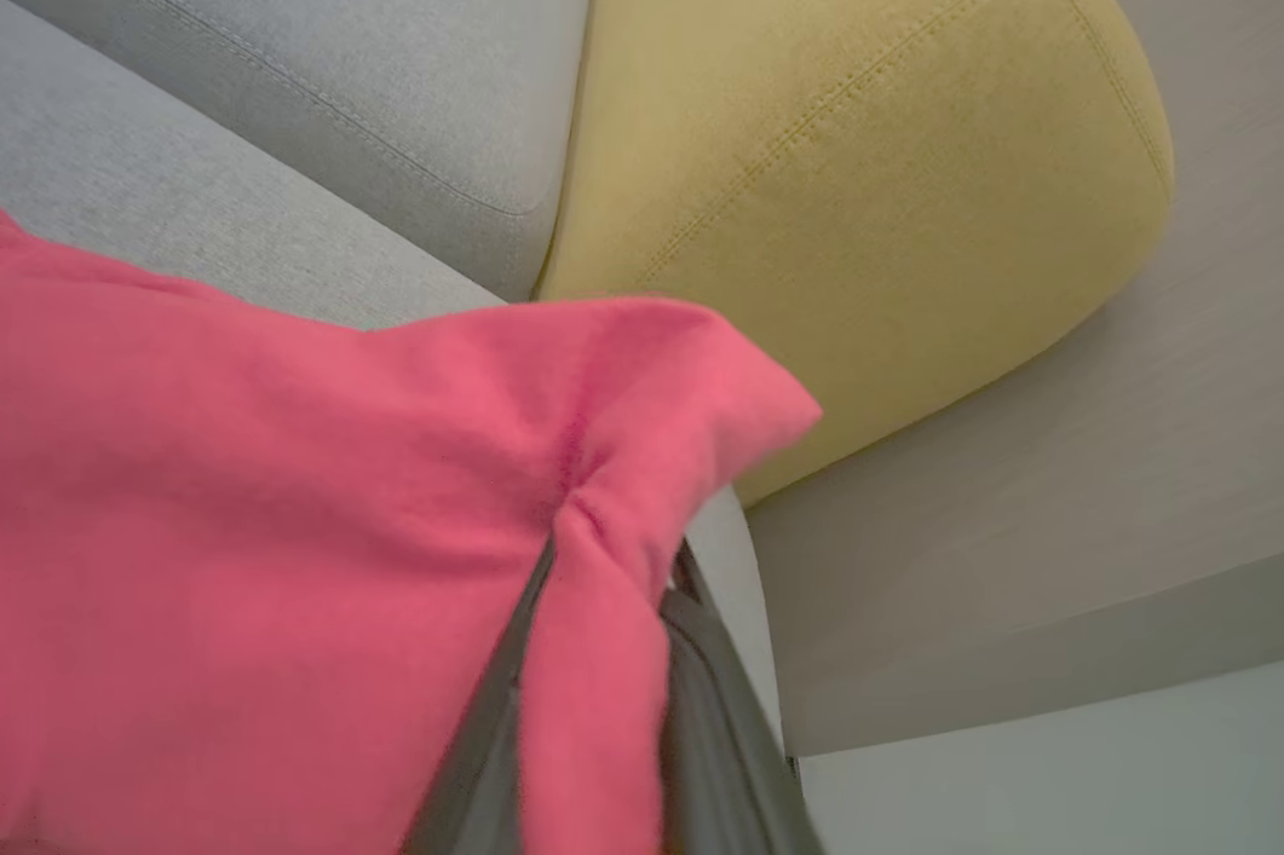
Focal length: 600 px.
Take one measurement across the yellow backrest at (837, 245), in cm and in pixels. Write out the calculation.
True size: about 43.3 cm
Edges: (553, 245), (1155, 245)
Apparent size = 1155 - 553 = 602 px
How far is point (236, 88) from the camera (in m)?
0.348
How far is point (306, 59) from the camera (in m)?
0.374
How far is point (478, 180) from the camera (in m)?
0.448
